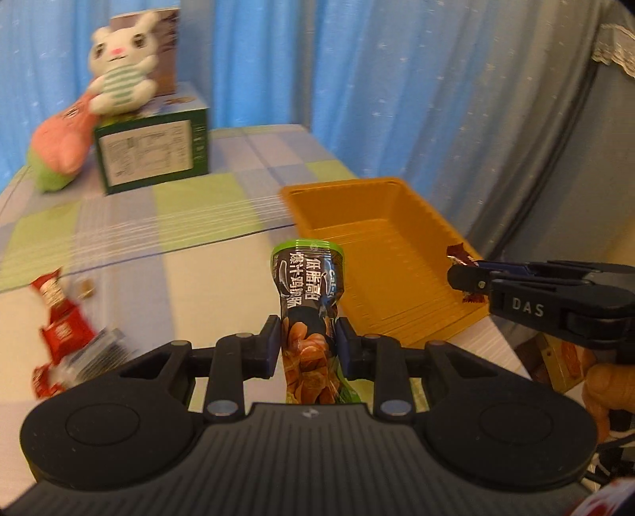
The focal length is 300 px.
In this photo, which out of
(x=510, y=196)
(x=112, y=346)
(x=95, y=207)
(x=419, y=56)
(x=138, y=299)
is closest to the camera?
(x=112, y=346)

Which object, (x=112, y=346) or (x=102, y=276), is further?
(x=102, y=276)

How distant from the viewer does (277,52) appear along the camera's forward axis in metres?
0.66

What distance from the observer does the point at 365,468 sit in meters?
0.04

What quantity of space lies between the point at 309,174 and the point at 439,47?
2.015 feet

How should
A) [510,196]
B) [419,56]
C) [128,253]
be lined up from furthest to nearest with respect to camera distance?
[510,196] → [419,56] → [128,253]

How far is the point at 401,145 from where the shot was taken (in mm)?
912

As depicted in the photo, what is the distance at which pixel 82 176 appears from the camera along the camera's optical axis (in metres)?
0.46

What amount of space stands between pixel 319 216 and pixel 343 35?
563 millimetres

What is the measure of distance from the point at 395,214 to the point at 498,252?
1042 mm

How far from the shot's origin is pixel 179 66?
56.1 cm

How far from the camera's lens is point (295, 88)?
69.5 cm

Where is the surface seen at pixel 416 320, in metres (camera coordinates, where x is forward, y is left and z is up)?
(0.348, -0.133, -0.087)

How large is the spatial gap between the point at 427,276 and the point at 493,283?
275 millimetres

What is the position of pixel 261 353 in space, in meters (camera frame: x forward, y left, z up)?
(0.099, 0.017, -0.036)

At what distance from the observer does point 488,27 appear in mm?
592

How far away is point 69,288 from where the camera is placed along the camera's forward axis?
29.0 cm

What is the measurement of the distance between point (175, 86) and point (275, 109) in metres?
0.34

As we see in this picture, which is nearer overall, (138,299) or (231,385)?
(231,385)

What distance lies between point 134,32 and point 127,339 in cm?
46.9

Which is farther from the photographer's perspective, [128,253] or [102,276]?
[128,253]

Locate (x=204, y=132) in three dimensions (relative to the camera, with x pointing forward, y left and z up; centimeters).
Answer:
(45.4, 17.8, 20.0)

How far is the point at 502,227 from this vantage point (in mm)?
1129
